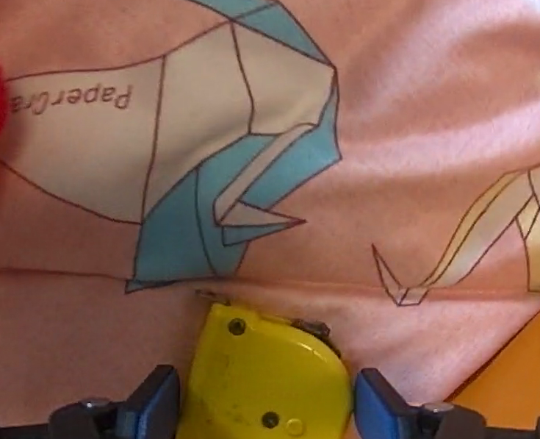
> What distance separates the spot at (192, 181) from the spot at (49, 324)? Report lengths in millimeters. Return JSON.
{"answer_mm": 67}
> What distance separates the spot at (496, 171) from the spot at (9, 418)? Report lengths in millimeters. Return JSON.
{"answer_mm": 175}
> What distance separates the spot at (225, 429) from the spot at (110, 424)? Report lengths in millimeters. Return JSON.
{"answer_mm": 57}
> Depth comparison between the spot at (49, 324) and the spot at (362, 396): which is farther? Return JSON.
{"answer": "spot at (49, 324)"}
